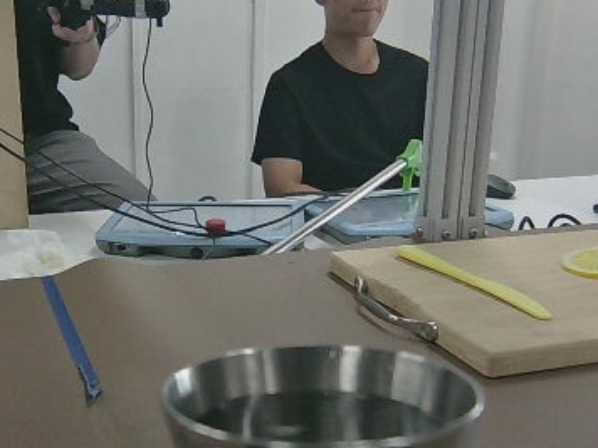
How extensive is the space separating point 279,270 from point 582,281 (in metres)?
0.247

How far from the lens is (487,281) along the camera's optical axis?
0.607 meters

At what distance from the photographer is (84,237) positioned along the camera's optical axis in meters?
1.169

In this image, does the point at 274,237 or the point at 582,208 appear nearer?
the point at 274,237

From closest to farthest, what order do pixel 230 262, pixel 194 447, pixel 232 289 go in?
pixel 194 447
pixel 232 289
pixel 230 262

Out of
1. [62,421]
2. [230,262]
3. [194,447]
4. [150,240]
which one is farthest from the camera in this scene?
[150,240]

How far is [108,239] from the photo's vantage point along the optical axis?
1.078m

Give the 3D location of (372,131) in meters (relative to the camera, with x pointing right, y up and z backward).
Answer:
(0.175, 0.222, -1.907)

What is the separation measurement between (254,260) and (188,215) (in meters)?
0.495

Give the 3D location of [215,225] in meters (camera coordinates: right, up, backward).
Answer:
(-0.115, -0.002, -1.074)

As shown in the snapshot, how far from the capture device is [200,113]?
2.674 m

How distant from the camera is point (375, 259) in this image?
0.668m

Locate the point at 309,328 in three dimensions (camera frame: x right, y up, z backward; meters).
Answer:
(0.008, -0.075, -0.557)

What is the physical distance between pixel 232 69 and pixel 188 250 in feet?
5.662

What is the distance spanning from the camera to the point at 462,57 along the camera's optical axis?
74.1cm

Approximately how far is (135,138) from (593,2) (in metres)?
1.543

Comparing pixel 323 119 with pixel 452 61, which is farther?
pixel 323 119

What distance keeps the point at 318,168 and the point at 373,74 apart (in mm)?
271

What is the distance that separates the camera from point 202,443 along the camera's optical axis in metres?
0.107

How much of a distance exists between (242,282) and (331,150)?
1244 mm

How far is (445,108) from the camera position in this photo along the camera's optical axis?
750 millimetres

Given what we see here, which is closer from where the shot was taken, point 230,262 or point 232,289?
point 232,289

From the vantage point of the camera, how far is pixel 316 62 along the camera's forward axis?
1.898 metres
